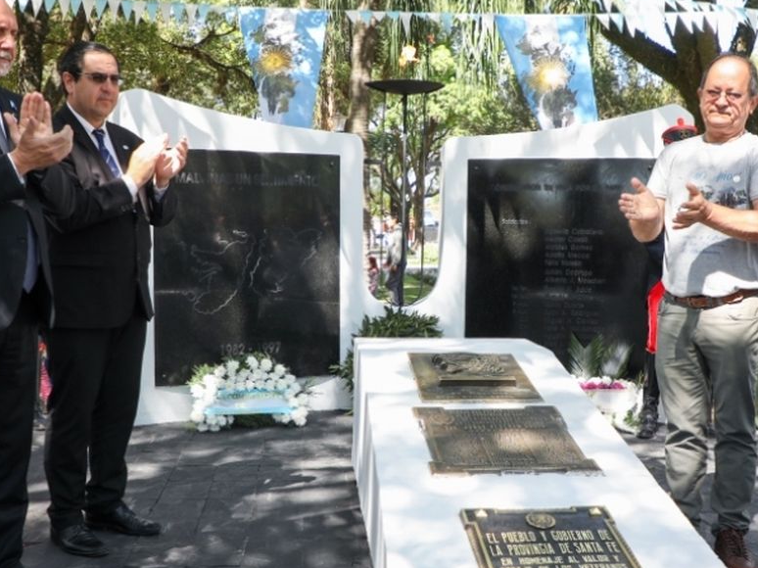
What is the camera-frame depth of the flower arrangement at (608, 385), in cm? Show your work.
Opposite edges: (578, 384), (629, 382)
True span parallel to the image plane ≈ 36.3 cm
Span in pixels = √((629 - 578)² + (384 - 382)²) = 51 px
Focal length ≈ 1010 px
Distance from the camera = focal length × true span / span in pixels = 1010 × 36.3 / 51 = 718.9 cm
